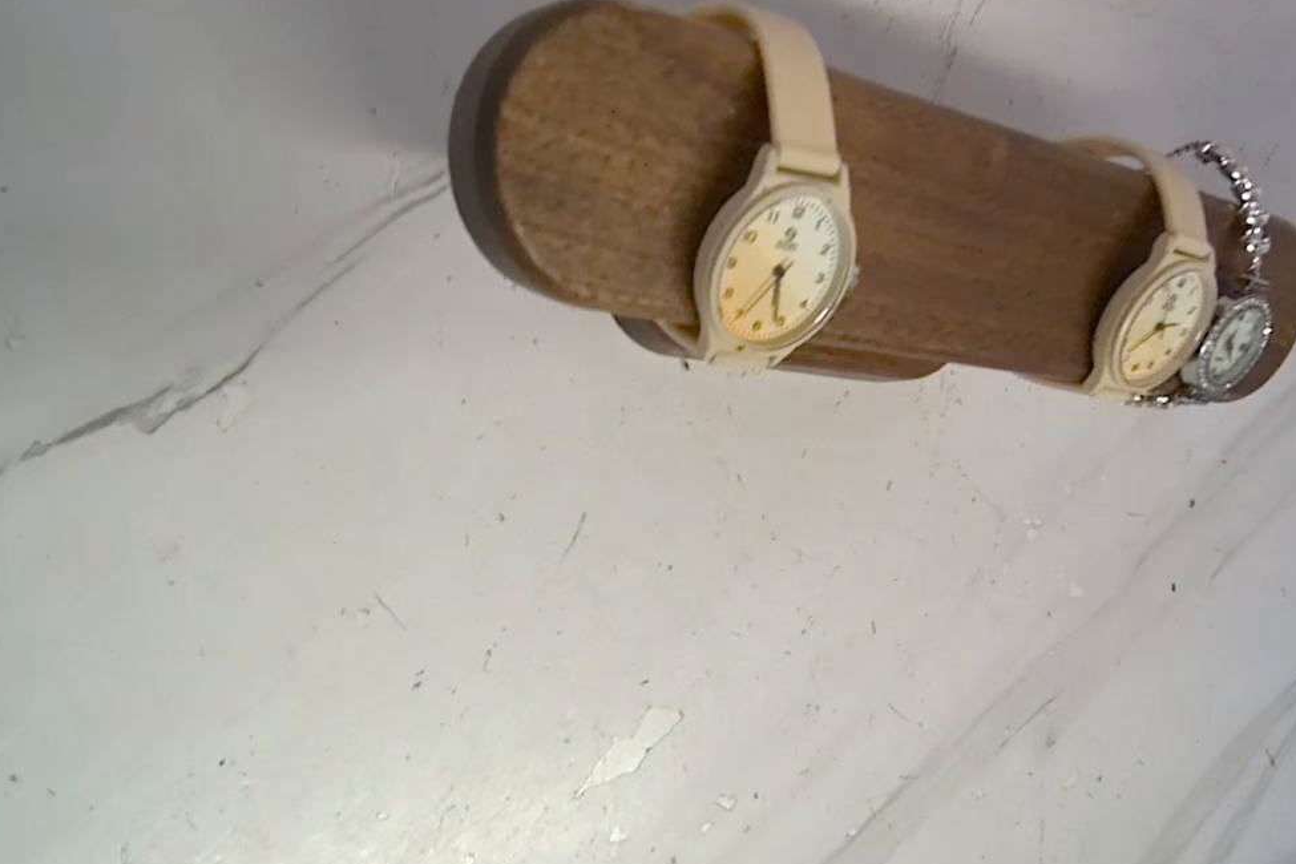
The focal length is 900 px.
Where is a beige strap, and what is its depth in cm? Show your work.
Pixel: (794, 64)
Edge pixels: (736, 2), (840, 174)
Size in the image = √((840 - 736)² + (174 - 2)²) = 201 px
Physical size ≈ 3.6 cm
Distance from the camera = focal length × physical size / size in the image = 900 × 3.6 / 201 = 16.1 cm
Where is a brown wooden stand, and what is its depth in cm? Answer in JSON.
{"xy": [608, 113], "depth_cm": 15.5}
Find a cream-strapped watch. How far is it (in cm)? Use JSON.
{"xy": [775, 269], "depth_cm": 16.9}
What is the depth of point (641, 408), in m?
0.260
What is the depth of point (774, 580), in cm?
28.8
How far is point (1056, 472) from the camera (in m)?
0.346
